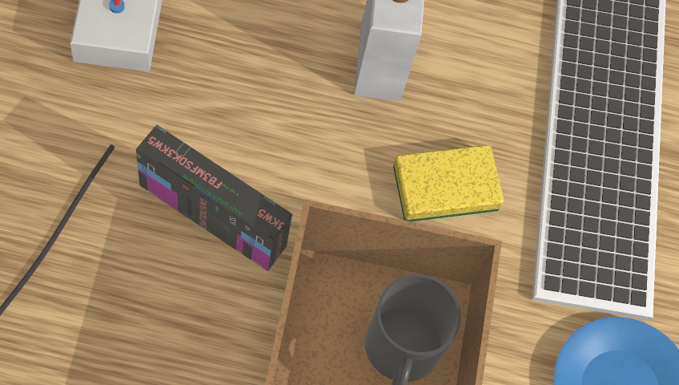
camera to pixel column 462, row 200 distance pls
Roughly is fine. Use a full sentence.
Answer: Pixel column 462, row 200 has a depth from the camera of 4 ft.
What's the z-distance of the sponge located at column 447, row 183 from the camera? Roughly is fine. Use a full sentence.
Answer: The sponge located at column 447, row 183 is at a depth of 4 ft.
How far back from the lens is the keyboard located at column 602, row 158? Roughly is fine. Use a full sentence.
Answer: Measured from the camera, the keyboard located at column 602, row 158 is 5 ft away.
How much is the distance from pixel column 162, row 310 to the sponge located at column 447, row 183? Roughly is fine. Use a full sentence.
Answer: The Euclidean distance from pixel column 162, row 310 to the sponge located at column 447, row 183 measures 1 ft.
What's the depth of pixel column 162, row 310 in this frame? Roughly is fine. Use a full sentence.
Answer: Measured from the camera, pixel column 162, row 310 is 4 ft away.
What depth does the camera see the box located at column 213, row 197 at? Roughly is fine. Use a full sentence.
Answer: The box located at column 213, row 197 has a depth from the camera of 4 ft.
How far back from the lens is pixel column 42, row 300? Roughly is fine. Use a full sentence.
Answer: Relative to the camera, pixel column 42, row 300 sits at a depth of 4 ft.
